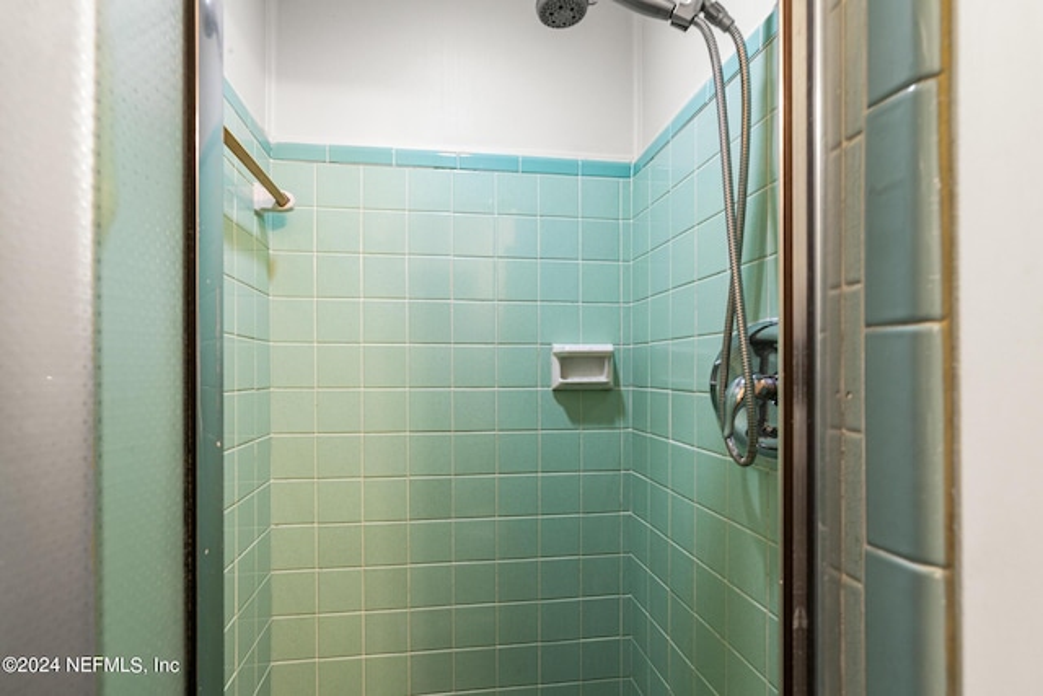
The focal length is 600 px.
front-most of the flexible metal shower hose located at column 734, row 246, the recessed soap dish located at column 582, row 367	The flexible metal shower hose.
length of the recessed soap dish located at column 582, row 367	0.16 m.
